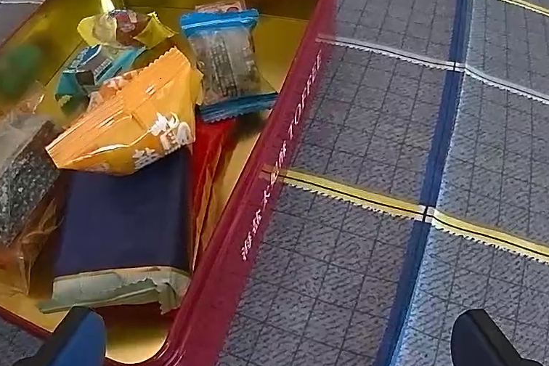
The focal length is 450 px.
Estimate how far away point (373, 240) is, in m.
0.19
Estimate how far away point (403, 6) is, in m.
0.29
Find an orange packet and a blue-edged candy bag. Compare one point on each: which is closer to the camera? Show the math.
Orange packet: at (129, 128), depth ≈ 15.9 cm
Blue-edged candy bag: at (229, 64), depth ≈ 21.5 cm
Comparison: 15.9 < 21.5
Closer to the camera: orange packet
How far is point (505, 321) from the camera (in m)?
0.16
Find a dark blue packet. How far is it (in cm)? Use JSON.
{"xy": [123, 225], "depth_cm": 16.6}
